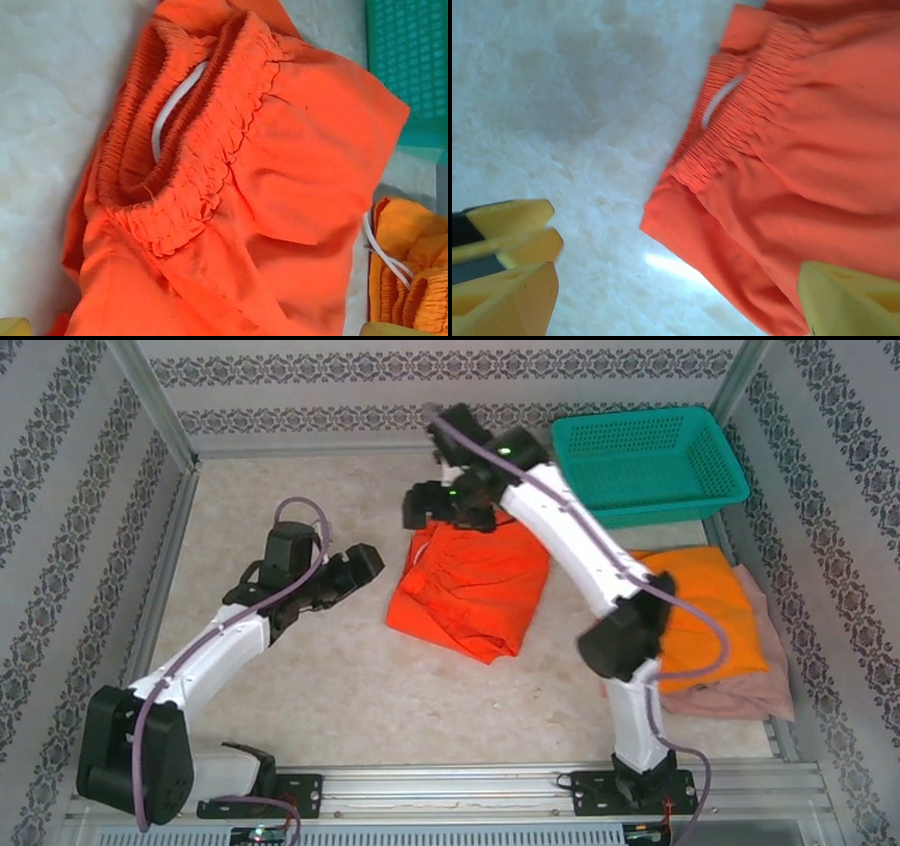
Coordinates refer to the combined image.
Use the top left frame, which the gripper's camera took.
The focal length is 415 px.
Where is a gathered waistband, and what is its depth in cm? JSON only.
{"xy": [199, 134], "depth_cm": 24.6}
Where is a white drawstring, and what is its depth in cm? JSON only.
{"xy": [161, 122], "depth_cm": 24.3}
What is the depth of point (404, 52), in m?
0.468
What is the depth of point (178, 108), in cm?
25.2
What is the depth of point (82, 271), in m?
0.198
